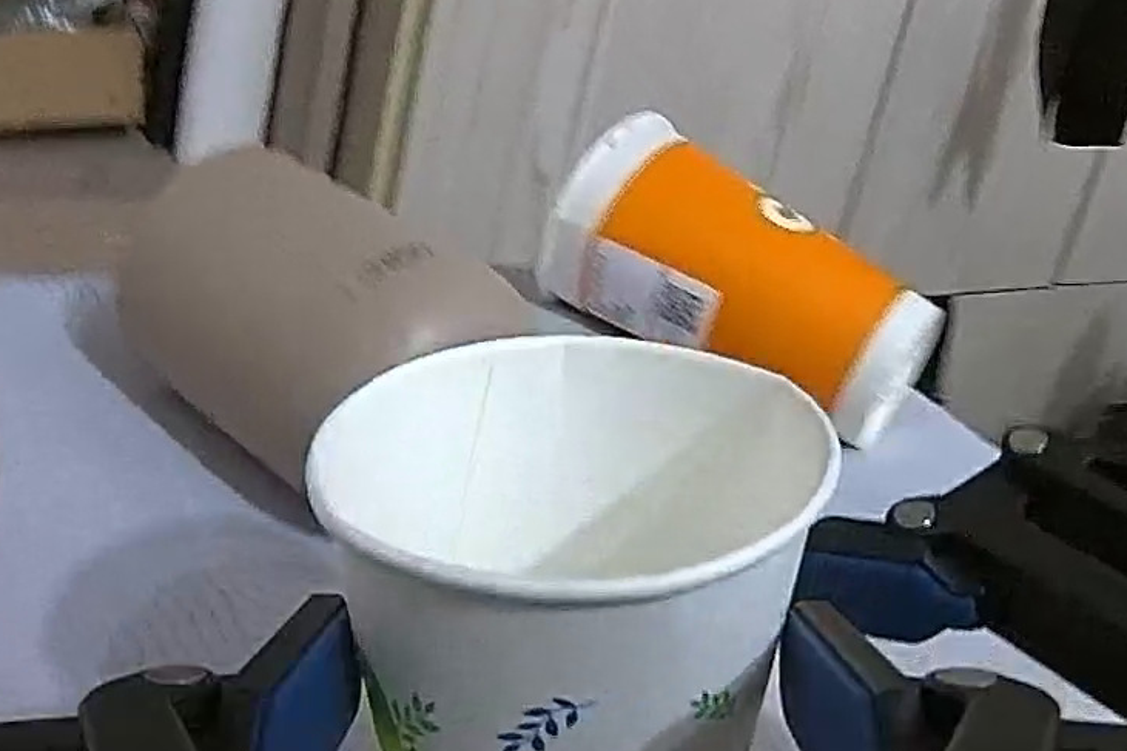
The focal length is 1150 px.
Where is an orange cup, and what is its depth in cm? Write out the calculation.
Pixel: (662, 239)
Edges: (568, 180), (902, 397)
Size in the image = sqrt((902 - 568)**2 + (397 - 180)**2) = 398 px
Physical size ~ 14.4 cm
Distance from the camera = focal length * physical size / size in the image = 1150 * 14.4 / 398 = 41.6 cm
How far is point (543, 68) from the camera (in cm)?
68.4
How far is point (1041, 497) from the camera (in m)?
0.178
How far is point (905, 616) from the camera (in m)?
0.173
